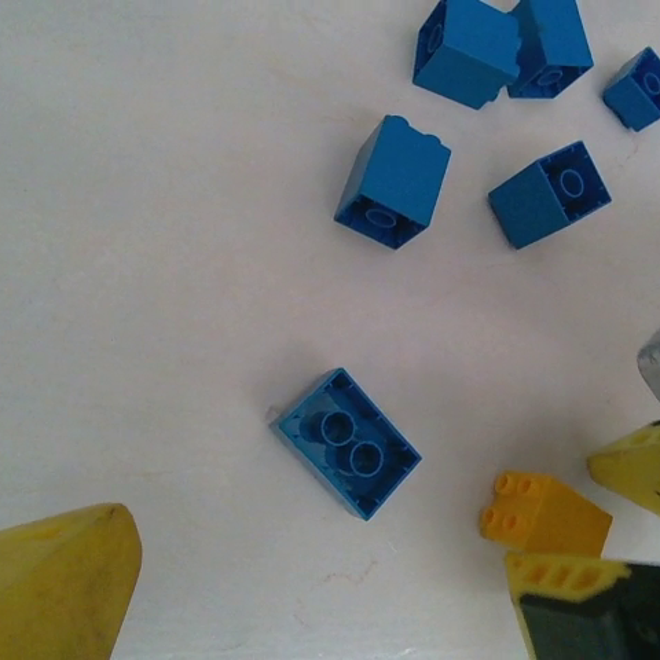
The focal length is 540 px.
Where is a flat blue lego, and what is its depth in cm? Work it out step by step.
Position in the image: (349, 443)
Opposite edges: (303, 395), (395, 490)
Span in pixels = sqrt((395 - 303)^2 + (490 - 395)^2) = 132 px
True span ≈ 4.9 cm
Depth = focal length * true span / span in pixels = 540 * 4.9 / 132 = 20.0 cm
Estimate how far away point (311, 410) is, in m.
0.198
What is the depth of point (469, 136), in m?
0.271
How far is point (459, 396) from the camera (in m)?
0.244
